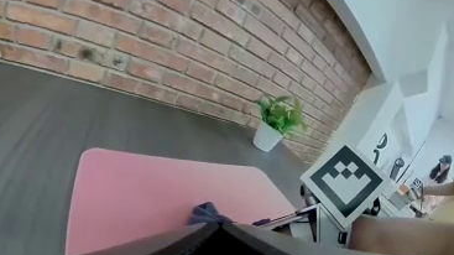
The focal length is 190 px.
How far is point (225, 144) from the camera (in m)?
0.585
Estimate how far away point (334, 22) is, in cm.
75.0
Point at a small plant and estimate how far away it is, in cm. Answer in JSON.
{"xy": [285, 116], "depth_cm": 66.5}
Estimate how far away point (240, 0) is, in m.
0.553
